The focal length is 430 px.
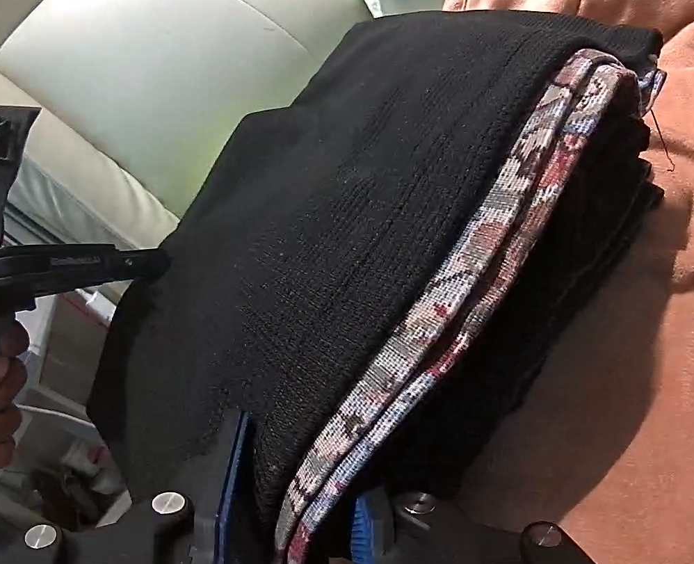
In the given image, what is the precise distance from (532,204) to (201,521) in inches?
3.46

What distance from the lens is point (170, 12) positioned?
0.417 meters

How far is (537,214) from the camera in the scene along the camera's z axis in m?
0.083

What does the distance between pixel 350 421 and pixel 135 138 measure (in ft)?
1.542

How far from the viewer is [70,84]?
39.8 centimetres

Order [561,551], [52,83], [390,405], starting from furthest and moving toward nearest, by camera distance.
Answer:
[52,83] → [390,405] → [561,551]

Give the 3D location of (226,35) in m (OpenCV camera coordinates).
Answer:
(-0.131, -0.291, 0.445)

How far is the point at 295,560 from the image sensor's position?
8.1cm

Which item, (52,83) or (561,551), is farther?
(52,83)

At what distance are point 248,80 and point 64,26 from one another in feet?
0.794

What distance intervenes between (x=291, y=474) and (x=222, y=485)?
1.5 centimetres

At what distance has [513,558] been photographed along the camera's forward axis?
0.203 feet

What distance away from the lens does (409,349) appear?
0.084 metres

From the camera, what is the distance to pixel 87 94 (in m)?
0.409

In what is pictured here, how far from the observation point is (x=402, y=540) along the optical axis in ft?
0.228

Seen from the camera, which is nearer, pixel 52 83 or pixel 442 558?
pixel 442 558

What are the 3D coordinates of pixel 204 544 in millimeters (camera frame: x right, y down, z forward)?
(-23, 45, 64)

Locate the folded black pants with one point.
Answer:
(367, 234)
